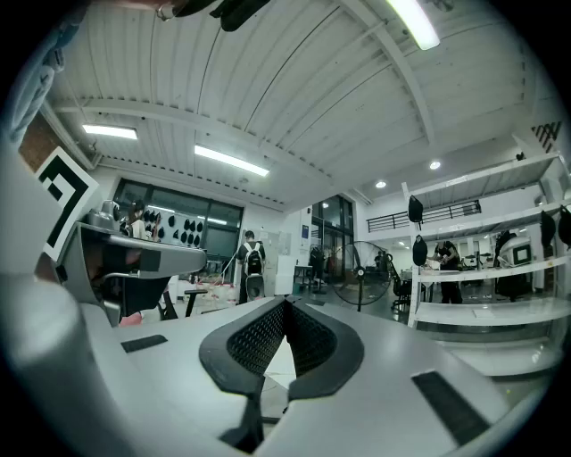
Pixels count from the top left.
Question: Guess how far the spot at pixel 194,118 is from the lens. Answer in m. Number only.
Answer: 1.30

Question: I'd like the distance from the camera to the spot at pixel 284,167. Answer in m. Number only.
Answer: 2.46

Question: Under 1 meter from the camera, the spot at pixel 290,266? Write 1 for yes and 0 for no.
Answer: 0

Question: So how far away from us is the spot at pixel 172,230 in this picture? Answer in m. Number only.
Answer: 2.73

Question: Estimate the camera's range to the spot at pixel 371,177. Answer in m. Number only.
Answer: 2.03

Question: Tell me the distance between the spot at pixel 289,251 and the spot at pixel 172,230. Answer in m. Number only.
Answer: 3.13

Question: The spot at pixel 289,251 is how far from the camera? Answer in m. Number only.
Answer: 3.81

